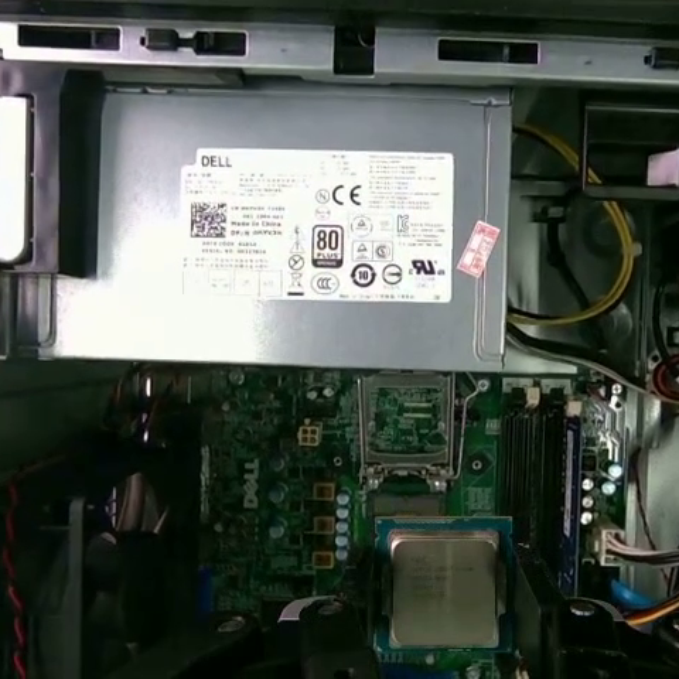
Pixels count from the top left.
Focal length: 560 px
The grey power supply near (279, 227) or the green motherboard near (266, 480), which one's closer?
Closer: the grey power supply
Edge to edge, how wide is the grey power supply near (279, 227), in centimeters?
Around 7.8 centimeters, I'd say.
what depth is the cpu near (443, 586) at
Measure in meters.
Approximately 0.149 meters.
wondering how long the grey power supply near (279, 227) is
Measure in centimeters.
I make the grey power supply near (279, 227) about 11.5 centimeters.
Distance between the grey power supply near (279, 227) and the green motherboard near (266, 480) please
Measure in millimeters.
I'd say 181 millimeters.
